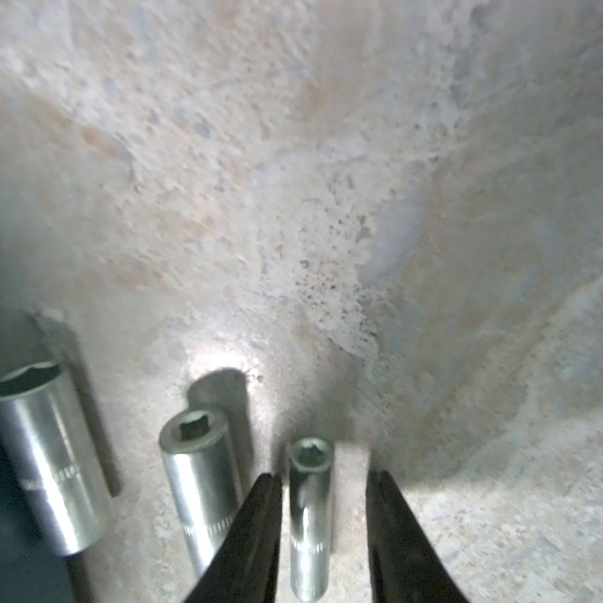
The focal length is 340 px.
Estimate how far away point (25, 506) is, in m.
0.088
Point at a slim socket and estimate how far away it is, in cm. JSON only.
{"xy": [310, 516], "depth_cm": 8.7}
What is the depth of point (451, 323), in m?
0.080
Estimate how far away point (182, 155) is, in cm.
7.1
